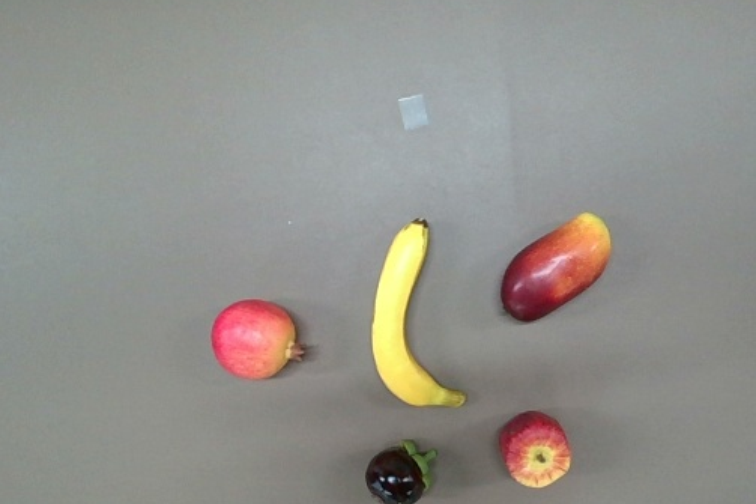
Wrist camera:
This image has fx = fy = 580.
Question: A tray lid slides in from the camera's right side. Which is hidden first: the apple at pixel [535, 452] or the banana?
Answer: The apple.

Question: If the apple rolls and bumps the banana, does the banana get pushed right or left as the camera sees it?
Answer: Left.

